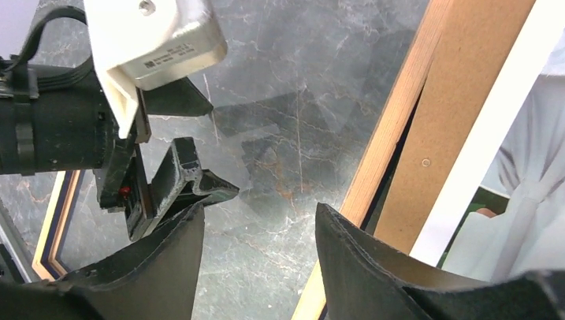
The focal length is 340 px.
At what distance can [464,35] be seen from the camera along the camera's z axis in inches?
6.74

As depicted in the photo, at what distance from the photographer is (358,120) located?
24.1 centimetres

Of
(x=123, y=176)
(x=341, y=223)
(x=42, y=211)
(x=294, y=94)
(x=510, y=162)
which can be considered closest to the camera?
(x=341, y=223)

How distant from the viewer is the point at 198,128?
30.7cm

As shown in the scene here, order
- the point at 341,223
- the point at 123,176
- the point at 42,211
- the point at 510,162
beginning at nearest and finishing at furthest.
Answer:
the point at 341,223 → the point at 510,162 → the point at 123,176 → the point at 42,211

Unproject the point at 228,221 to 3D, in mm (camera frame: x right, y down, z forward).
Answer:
(-46, 52, 284)

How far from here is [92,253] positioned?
366mm

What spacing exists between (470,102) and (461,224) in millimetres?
60

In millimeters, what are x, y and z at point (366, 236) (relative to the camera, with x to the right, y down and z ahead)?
(25, 23, 104)

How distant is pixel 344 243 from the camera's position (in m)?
0.099

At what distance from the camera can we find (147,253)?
0.087 m

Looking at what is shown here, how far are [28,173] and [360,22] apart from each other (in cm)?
22.6

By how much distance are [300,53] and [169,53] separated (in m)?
0.159

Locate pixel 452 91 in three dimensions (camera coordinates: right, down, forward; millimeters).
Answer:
(84, -34, 174)

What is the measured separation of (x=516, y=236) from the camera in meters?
0.164

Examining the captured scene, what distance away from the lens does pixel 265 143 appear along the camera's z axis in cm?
27.4

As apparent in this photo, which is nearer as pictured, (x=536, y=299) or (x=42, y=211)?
(x=536, y=299)

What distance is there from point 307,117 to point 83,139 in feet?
0.497

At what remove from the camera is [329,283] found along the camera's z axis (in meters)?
0.118

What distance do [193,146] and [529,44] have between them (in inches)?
6.24

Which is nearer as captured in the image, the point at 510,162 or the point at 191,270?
the point at 191,270

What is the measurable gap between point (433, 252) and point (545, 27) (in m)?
0.114

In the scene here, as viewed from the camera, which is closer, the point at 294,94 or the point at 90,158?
the point at 90,158
